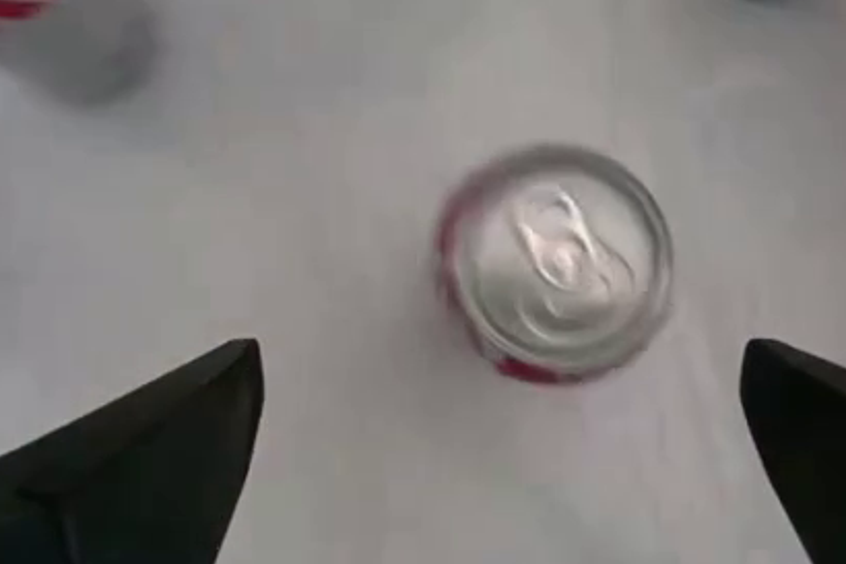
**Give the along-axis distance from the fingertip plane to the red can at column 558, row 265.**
5.7 centimeters forward.

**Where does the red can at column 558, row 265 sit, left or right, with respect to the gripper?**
It's right for the red can at column 558, row 265.

